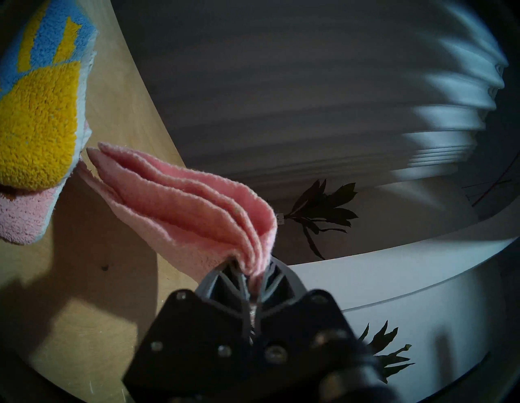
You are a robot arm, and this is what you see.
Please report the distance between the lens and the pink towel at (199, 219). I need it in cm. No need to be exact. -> 12 centimeters
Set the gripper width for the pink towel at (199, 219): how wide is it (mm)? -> 62 millimeters
